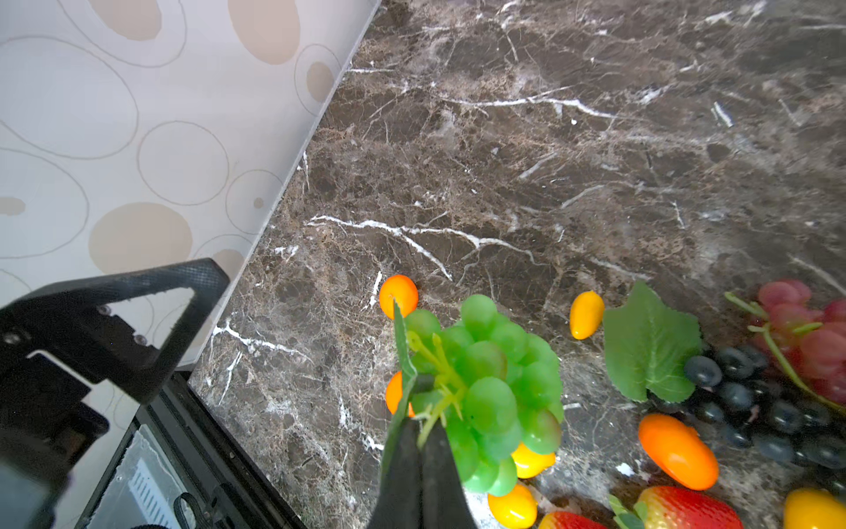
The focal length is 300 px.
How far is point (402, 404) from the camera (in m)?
0.092
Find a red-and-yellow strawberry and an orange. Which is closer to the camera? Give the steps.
Red-and-yellow strawberry: at (668, 508), depth ≈ 19.3 cm
Orange: at (398, 287), depth ≈ 30.9 cm
Comparison: 19.3 < 30.9
Closer: red-and-yellow strawberry
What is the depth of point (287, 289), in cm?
40.7
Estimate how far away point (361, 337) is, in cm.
34.5
